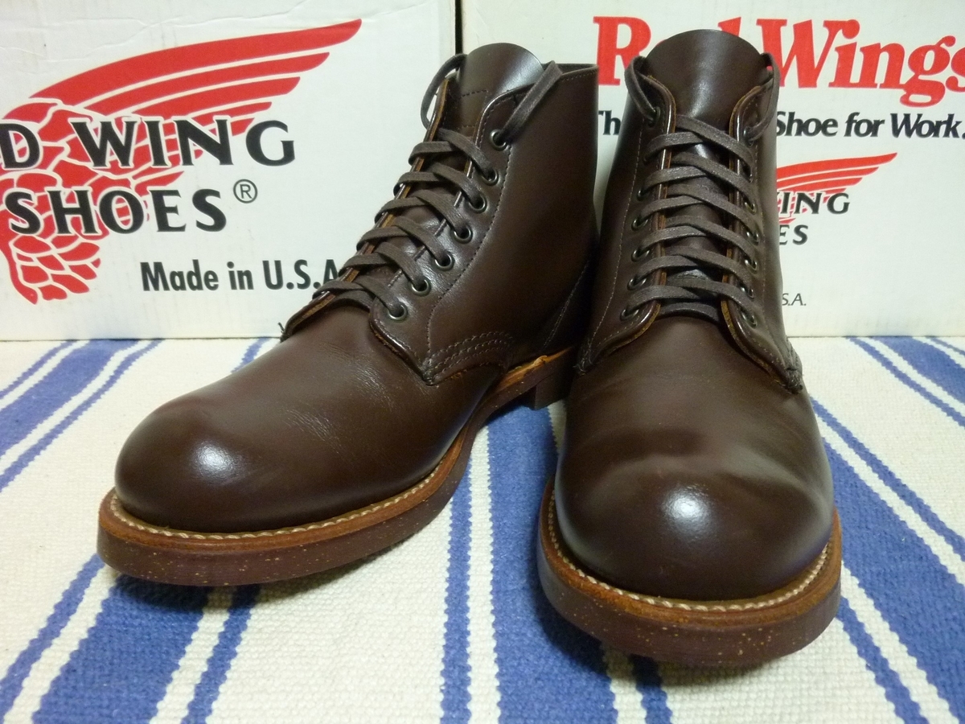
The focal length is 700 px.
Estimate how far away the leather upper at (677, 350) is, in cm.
28.9
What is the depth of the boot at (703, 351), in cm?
29.4
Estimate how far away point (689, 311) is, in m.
0.238
